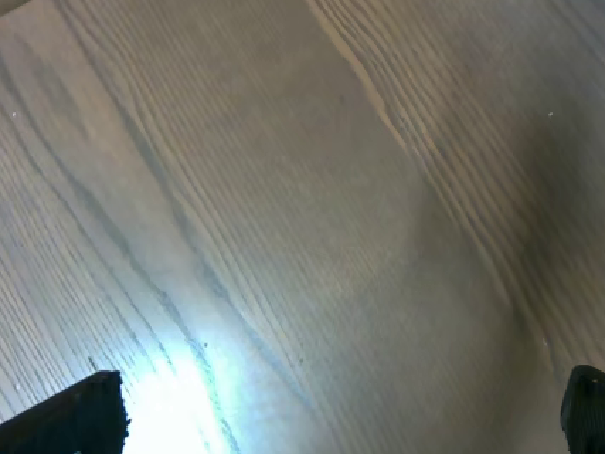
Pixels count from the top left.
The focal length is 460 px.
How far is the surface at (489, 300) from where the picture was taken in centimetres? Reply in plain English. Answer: It's 37.7 centimeters away.
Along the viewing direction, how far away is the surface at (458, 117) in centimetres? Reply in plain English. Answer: Approximately 39.9 centimeters.
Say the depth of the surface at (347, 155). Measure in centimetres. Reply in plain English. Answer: 39.5 centimeters from the camera.
